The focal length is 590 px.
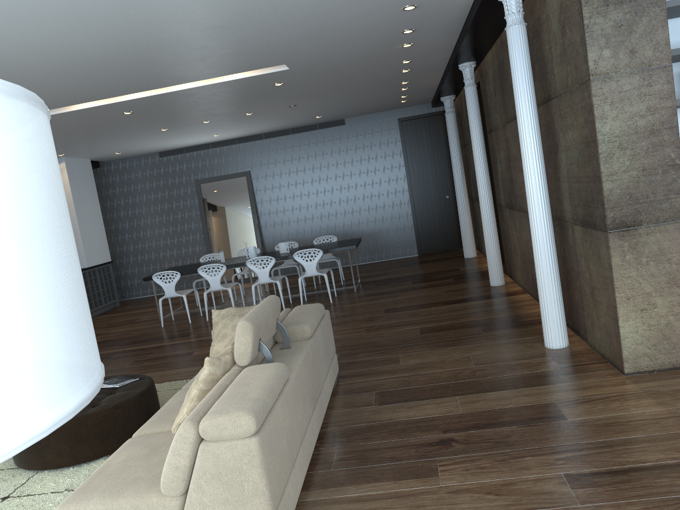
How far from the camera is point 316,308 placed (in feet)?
15.1

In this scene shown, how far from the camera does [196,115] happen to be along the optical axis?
868 centimetres

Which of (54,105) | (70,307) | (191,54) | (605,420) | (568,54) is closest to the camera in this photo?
(70,307)

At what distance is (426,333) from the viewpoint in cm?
597

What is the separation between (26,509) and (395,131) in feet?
32.1

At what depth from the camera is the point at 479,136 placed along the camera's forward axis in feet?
24.8

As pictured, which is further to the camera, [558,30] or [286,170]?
[286,170]

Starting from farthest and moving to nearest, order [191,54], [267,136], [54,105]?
[267,136] → [54,105] → [191,54]

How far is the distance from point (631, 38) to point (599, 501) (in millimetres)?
2806

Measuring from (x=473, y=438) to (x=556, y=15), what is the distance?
10.0 feet

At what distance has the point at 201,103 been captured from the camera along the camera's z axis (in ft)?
25.5

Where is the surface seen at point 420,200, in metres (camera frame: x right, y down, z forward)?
(1.66, -1.11, 12.09)

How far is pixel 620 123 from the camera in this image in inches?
150

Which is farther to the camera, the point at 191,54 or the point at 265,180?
the point at 265,180

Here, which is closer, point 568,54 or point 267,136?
point 568,54

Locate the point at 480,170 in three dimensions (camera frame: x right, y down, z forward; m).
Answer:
(1.81, -1.09, 7.61)

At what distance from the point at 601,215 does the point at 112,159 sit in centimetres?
1079

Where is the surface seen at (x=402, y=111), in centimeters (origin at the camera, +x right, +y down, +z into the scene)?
(126, -287, 1182)

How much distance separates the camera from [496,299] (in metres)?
7.00

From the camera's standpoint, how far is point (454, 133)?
10.4m

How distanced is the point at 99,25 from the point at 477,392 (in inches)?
148

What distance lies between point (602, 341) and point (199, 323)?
581 centimetres

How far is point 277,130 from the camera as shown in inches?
476
